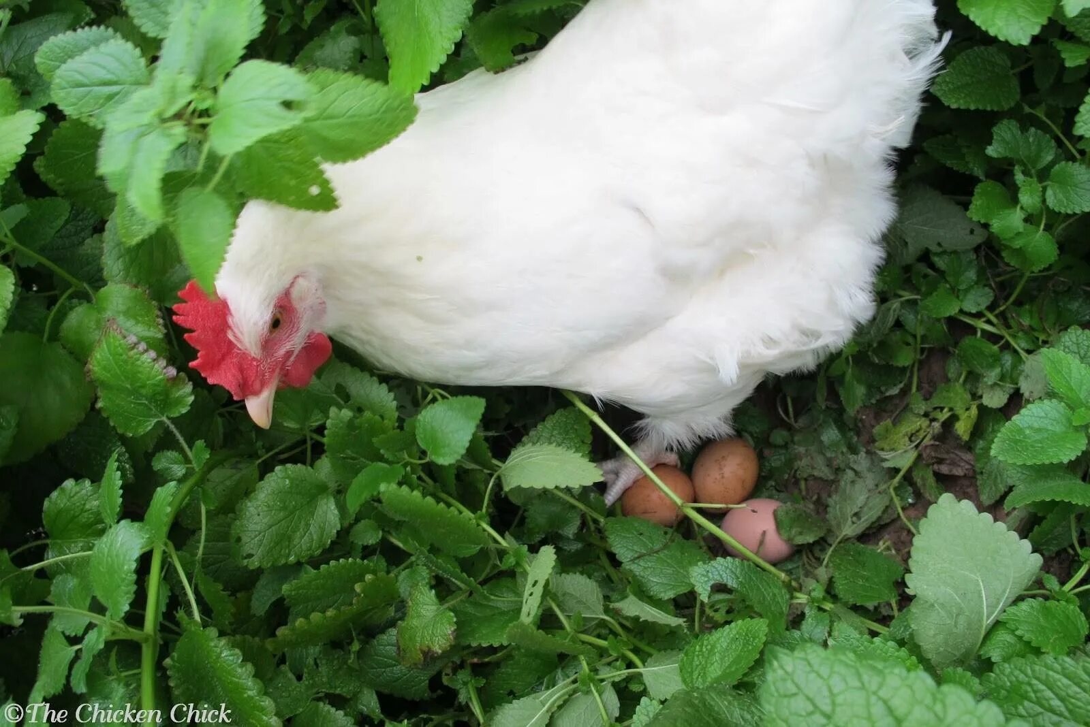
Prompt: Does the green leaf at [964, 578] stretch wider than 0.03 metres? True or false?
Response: true

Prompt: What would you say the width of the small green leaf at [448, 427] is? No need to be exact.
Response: 0.04 metres

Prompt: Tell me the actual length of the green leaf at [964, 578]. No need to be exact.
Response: 0.10 metres

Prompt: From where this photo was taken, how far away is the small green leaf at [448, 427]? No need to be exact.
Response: 0.75 metres

